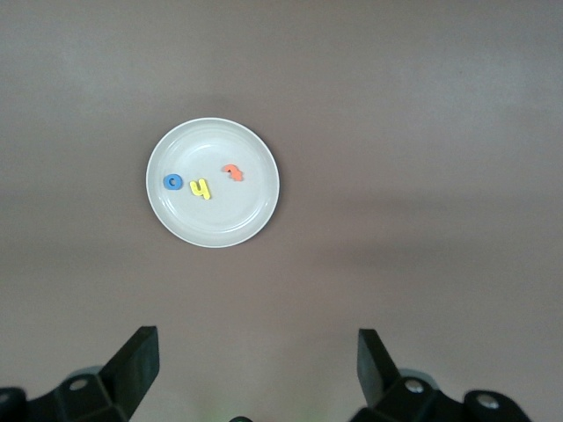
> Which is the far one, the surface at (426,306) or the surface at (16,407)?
The more distant is the surface at (426,306).
